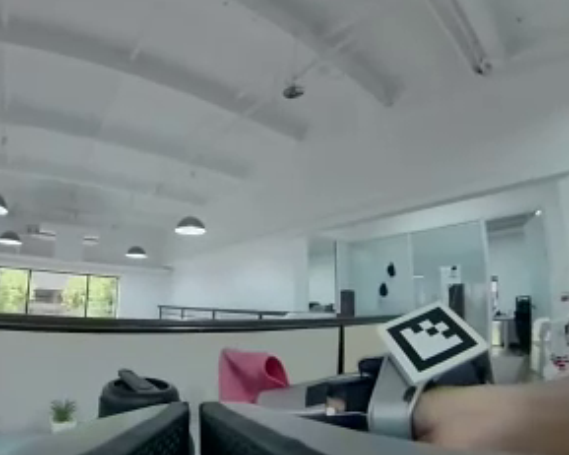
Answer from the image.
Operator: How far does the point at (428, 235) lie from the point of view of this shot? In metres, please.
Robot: 5.11
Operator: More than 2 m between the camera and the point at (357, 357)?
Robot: No
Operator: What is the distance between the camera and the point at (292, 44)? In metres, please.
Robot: 3.01
